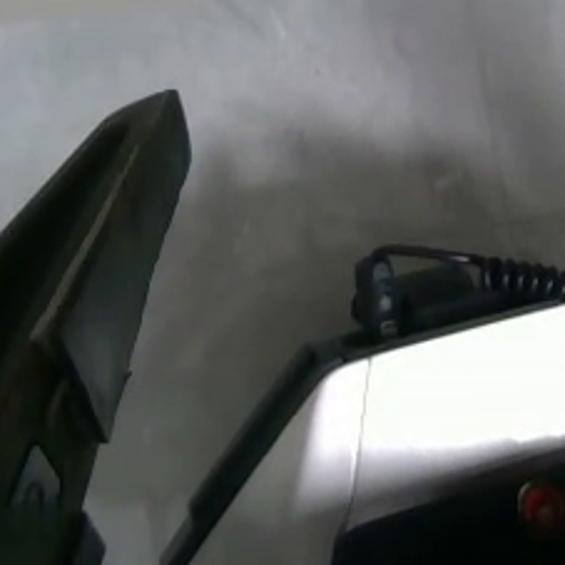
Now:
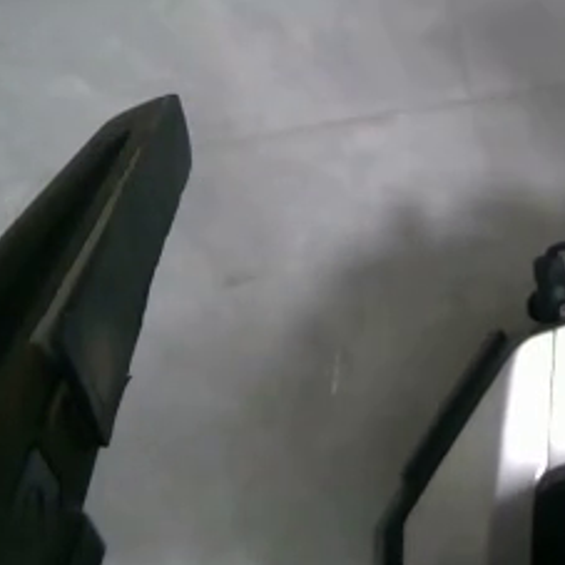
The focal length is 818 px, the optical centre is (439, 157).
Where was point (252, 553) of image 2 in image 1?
out of view
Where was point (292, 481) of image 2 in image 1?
out of view
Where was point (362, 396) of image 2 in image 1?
hidden
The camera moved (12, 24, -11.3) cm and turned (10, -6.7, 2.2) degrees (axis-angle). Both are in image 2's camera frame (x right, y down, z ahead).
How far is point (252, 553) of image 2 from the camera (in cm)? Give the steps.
In image 1: out of view, so can't triangulate
Estimated depth ≈ 75.1 cm
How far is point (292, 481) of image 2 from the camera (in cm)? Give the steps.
In image 1: out of view, so can't triangulate
Estimated depth ≈ 76.3 cm
